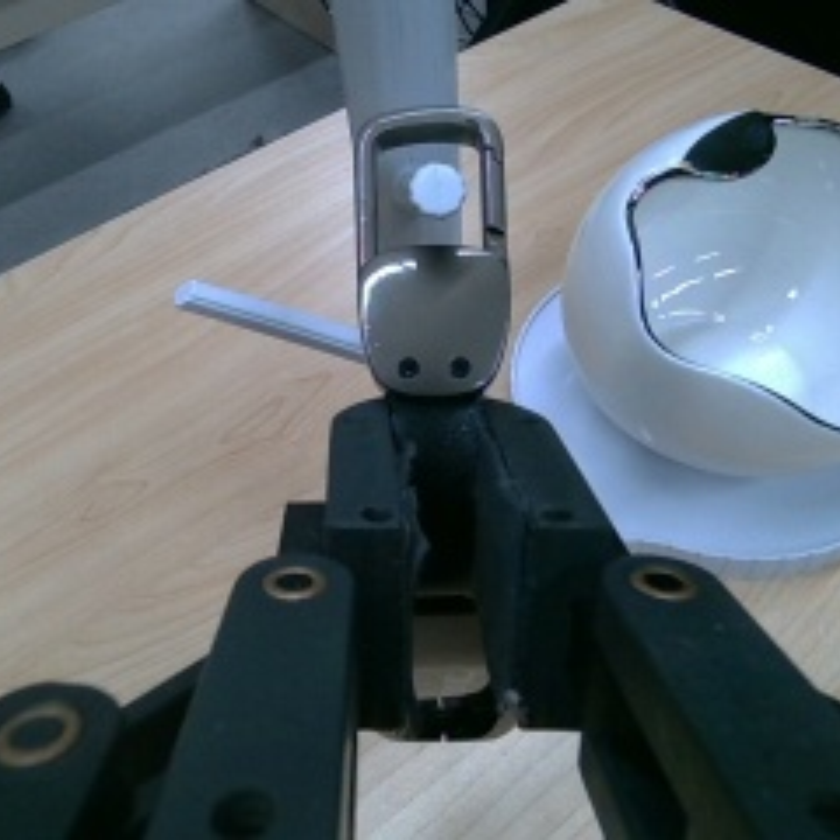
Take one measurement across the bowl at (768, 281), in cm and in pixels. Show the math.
Real size ≈ 12.2 cm
Edge pixels: (766, 113), (766, 474)
Apparent size = 474 - 113 = 361 px
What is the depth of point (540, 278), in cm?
38.8
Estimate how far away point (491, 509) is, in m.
0.093
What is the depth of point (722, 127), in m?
0.255
